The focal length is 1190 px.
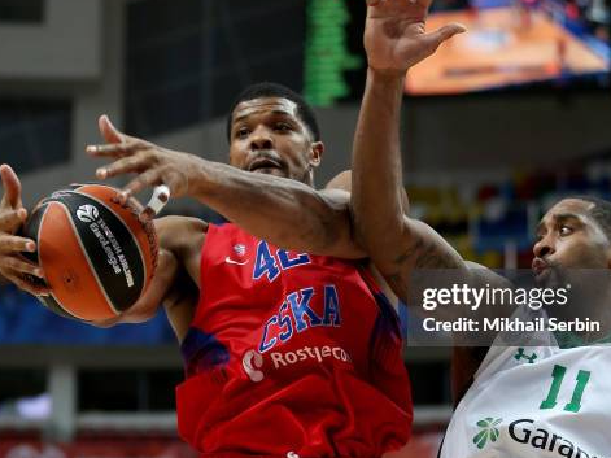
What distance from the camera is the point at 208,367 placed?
3.17 metres

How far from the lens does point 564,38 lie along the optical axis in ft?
35.4

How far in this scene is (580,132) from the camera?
14144mm

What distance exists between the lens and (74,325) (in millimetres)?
12475

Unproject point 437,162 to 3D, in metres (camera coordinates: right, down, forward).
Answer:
(1.58, -0.79, 14.21)

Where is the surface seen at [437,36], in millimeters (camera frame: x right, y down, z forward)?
(309, -448, 2768)

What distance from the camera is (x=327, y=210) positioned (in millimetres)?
2868

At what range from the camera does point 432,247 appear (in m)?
2.96

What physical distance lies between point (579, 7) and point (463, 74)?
121cm

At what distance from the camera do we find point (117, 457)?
34.7ft

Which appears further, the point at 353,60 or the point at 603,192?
the point at 603,192

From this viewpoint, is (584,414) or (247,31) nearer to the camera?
(584,414)

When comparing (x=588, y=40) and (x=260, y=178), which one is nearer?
(x=260, y=178)

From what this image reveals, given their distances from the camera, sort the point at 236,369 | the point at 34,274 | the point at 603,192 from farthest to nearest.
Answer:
the point at 603,192, the point at 236,369, the point at 34,274

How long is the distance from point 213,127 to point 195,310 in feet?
35.7

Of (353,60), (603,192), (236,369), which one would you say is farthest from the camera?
(603,192)

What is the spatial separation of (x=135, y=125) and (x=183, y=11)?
1.54 meters

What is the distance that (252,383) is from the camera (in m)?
3.09

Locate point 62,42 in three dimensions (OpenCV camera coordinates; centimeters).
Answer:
(-288, -222, 1419)

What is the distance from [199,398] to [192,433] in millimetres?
117

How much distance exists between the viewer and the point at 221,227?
3.38 m

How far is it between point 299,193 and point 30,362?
1095cm

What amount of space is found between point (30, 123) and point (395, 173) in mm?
12390
